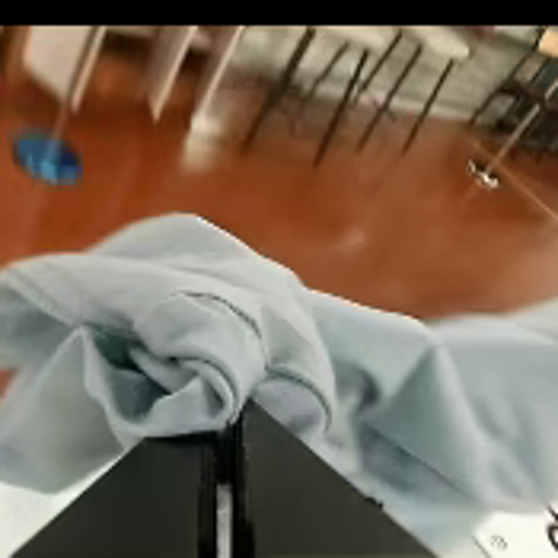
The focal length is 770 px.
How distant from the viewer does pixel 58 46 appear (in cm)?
214.2

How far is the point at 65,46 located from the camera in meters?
2.139

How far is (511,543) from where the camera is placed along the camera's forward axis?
963 millimetres

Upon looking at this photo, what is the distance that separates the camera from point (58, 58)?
2.163 m

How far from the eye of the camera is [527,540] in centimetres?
98.0

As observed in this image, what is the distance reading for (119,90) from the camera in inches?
101.21
